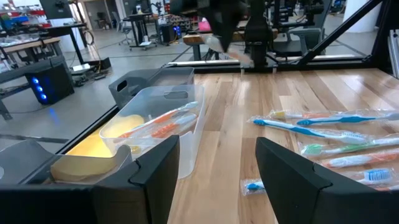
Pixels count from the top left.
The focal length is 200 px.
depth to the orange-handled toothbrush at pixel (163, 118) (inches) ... 14.8
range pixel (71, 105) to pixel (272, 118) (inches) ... 126.3
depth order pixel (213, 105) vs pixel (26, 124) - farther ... pixel (26, 124)
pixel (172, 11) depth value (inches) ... 14.0
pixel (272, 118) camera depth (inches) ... 17.0
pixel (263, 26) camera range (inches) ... 24.3
